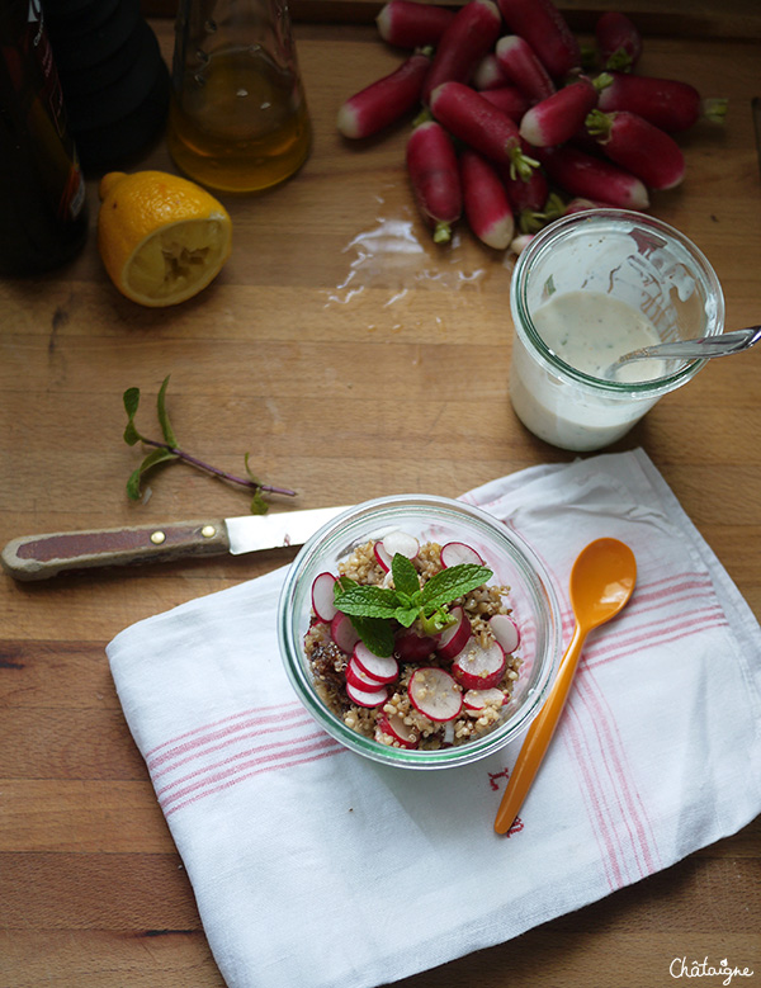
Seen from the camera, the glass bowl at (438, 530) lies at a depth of 0.609 m.
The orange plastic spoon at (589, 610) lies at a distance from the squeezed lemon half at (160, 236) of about 0.260 m.
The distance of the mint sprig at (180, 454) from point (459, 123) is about 0.209 m.
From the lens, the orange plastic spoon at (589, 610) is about 0.609 m away.
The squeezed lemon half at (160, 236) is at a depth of 0.622 m.
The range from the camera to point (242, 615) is 0.607 m.
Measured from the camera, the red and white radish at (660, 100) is 0.661 m away.
